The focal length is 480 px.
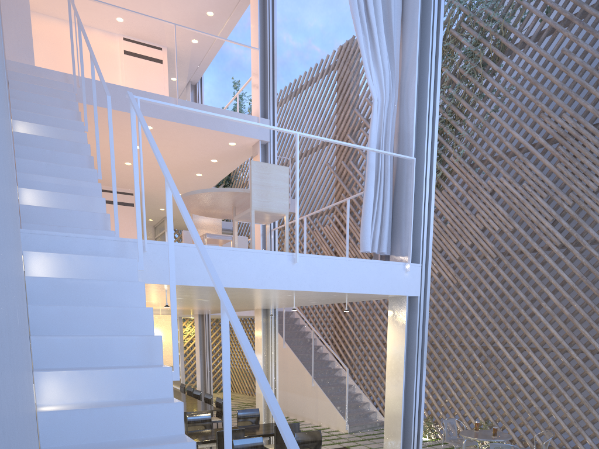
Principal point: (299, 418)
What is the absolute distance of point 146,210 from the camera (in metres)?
6.18

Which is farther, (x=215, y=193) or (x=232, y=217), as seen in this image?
(x=232, y=217)

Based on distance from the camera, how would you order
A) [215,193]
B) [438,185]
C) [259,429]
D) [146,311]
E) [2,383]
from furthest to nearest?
[438,185] > [259,429] > [215,193] > [146,311] > [2,383]

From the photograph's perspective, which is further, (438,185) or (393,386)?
(438,185)

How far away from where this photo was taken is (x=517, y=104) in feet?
12.2

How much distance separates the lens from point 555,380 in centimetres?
371

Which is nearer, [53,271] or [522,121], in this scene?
[53,271]

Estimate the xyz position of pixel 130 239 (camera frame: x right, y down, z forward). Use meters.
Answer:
(-0.65, -0.68, 1.84)

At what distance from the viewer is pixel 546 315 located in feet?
12.4

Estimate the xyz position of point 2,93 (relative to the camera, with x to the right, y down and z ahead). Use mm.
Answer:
(-479, -523, 776)

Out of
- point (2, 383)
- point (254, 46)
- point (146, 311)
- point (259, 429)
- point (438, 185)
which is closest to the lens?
point (2, 383)

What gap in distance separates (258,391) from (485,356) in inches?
78.9

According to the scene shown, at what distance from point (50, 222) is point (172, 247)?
43.1 inches

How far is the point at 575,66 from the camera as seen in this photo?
3.42 metres

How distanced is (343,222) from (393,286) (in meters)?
3.56

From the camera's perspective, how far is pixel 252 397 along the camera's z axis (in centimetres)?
754

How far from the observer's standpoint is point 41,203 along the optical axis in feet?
7.18

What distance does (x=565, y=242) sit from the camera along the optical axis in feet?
11.6

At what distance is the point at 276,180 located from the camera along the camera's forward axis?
2.23 m

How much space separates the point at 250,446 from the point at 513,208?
289cm

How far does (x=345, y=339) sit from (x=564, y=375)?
257cm

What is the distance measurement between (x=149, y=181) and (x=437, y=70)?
11.5 feet

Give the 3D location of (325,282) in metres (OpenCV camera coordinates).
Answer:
(0.12, -0.64, 2.27)
